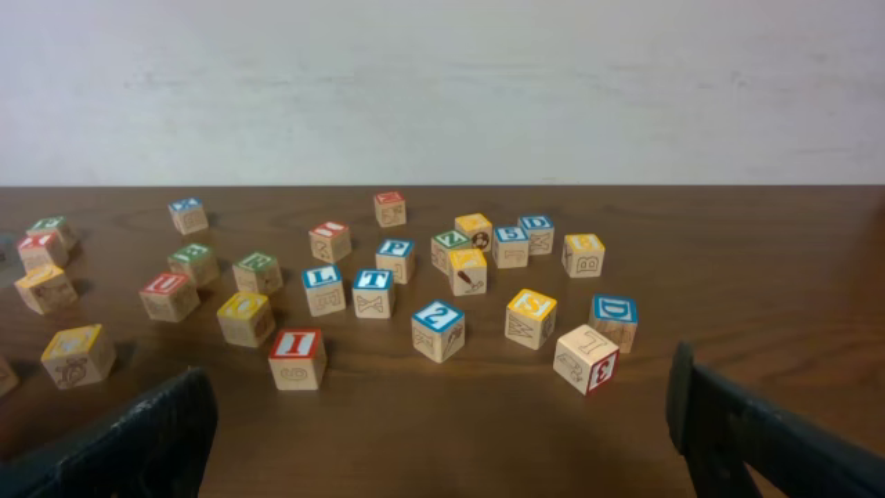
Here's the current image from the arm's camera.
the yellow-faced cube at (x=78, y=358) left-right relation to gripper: left
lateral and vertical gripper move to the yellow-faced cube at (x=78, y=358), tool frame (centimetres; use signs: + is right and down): -25.2, 12.9
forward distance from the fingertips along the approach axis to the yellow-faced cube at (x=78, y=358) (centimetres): 17.6
